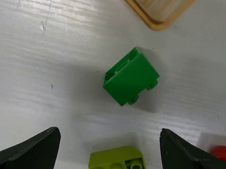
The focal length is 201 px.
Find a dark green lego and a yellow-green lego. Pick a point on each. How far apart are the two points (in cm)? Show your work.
Dark green lego: at (130, 77), depth: about 12.4 cm
Yellow-green lego: at (117, 168), depth: about 16.3 cm
Gap across the image: about 6.8 cm
Depth gap = 16.3 - 12.4 = 3.9 cm
Distance = sqrt(gap across the image^2 + depth gap^2) = sqrt(6.8^2 + 3.9^2) = 7.8 cm
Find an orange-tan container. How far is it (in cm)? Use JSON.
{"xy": [160, 2], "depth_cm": 13.3}
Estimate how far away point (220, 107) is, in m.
0.164
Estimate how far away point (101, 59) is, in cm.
14.9
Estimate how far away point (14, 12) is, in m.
0.136
